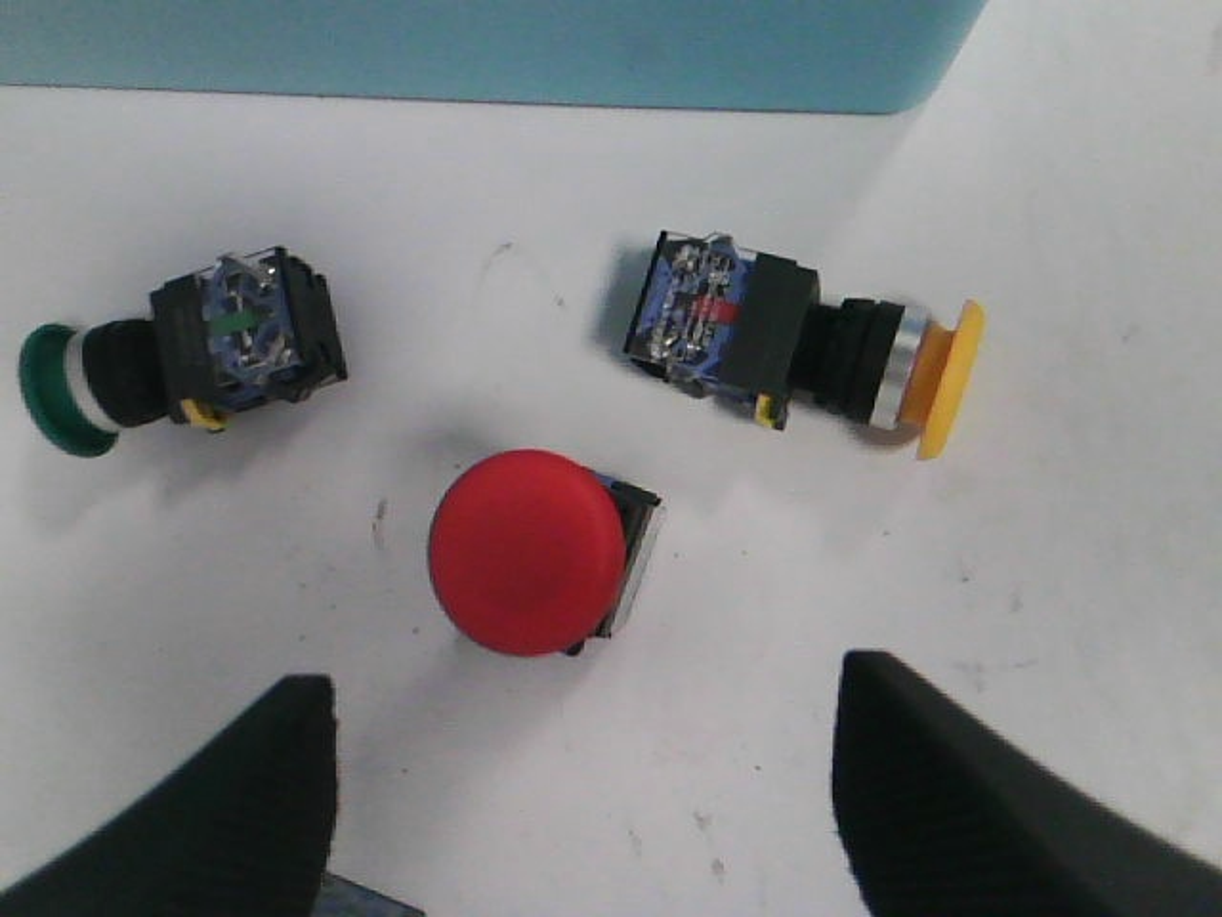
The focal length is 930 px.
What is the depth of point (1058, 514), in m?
0.238
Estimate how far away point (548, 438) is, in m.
0.263
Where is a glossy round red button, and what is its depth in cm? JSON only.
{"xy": [527, 533], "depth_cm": 18.8}
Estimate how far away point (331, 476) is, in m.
0.273
